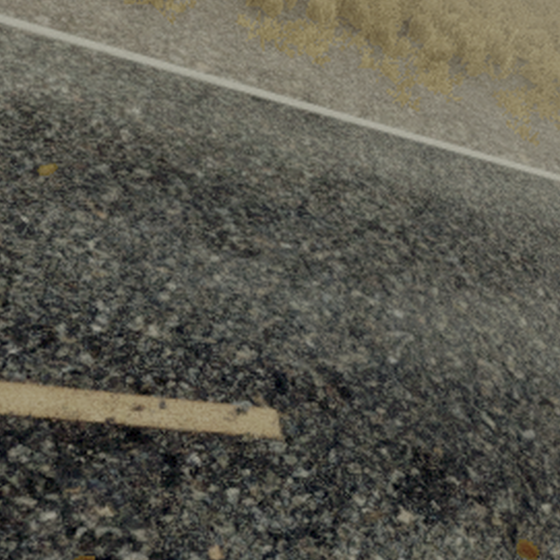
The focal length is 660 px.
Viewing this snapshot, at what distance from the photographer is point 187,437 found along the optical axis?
3378 millimetres

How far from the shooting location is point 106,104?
5107 mm

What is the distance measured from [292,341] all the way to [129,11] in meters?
4.30

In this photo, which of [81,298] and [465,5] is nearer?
[81,298]

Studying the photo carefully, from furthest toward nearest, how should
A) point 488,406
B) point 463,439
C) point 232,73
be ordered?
1. point 232,73
2. point 488,406
3. point 463,439

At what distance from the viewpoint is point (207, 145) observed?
17.2 feet

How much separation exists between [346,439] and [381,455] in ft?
0.74

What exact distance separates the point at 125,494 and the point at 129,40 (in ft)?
15.0

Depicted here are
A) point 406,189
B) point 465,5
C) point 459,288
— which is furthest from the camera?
point 465,5

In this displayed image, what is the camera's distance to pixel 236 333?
3973mm

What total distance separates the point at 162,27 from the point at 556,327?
4702mm

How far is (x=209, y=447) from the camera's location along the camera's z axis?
339 centimetres

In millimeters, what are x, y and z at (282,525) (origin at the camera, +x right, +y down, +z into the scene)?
(12, 1209, 3256)

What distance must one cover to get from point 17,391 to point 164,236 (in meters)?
1.47

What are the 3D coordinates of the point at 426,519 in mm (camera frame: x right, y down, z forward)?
(802, 1306, 3601)

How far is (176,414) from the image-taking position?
3441 millimetres

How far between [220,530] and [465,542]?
1405 millimetres

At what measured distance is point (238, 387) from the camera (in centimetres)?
371

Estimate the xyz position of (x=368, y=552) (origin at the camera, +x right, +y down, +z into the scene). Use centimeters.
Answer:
(45, 138, 334)

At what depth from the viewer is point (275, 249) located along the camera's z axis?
4645 mm

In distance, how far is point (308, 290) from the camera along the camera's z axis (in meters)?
4.48

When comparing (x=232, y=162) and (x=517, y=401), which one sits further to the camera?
(x=232, y=162)

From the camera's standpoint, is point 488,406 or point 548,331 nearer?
point 488,406
